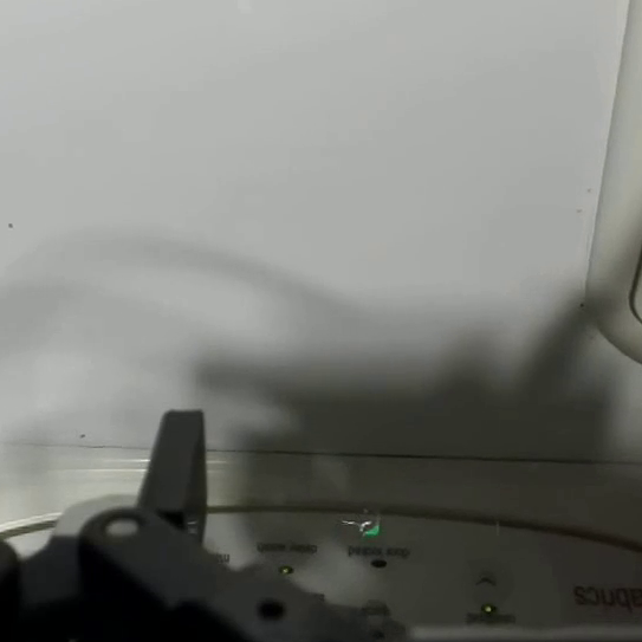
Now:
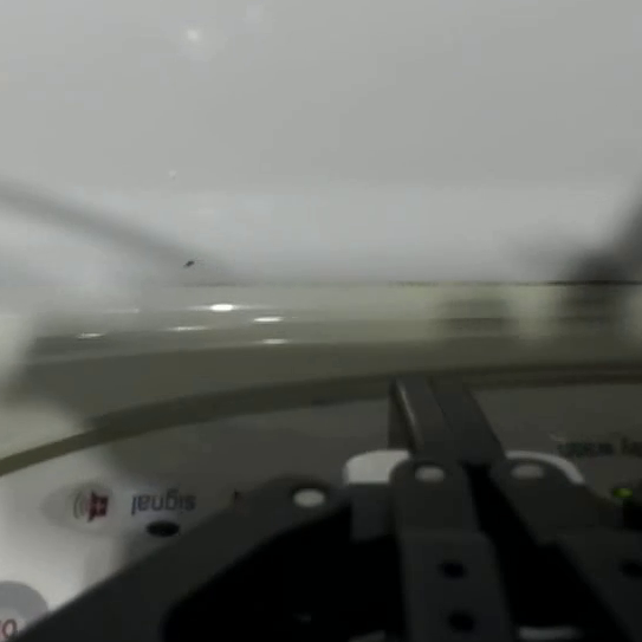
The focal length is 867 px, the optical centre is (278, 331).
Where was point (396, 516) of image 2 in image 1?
on the gripper
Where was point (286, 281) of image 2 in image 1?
[136, 445]
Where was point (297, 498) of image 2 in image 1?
on the gripper
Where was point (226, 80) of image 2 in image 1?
[98, 353]
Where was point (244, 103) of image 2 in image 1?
[107, 363]
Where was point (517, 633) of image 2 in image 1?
on the gripper
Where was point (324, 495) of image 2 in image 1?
on the gripper
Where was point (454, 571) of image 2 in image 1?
on the gripper
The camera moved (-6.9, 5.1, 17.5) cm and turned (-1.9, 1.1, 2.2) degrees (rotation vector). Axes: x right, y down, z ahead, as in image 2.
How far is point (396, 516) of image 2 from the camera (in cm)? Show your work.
Same point in image 1: it moves with the camera, so can't triangulate
Depth by eye: about 11.8 cm
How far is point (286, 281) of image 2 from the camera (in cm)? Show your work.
Same point in image 1: (136, 445)
Lens distortion: small
With the camera's turn undone = (136, 445) rotated by (1.9, -1.1, -2.2) degrees = (123, 422)
Parallax in x = 123 - 286 = -163 px
Pixels from centre = 123 - 278 = -155 px
Depth = (focal length * move right - pixels from centre * move ahead) / parallax = (867 * (-6.9) - (-155) * 17.5) / (-163) = (-5982.3 - (-2712.5)) / (-163) = -3269.8 / (-163) = 20.1 cm
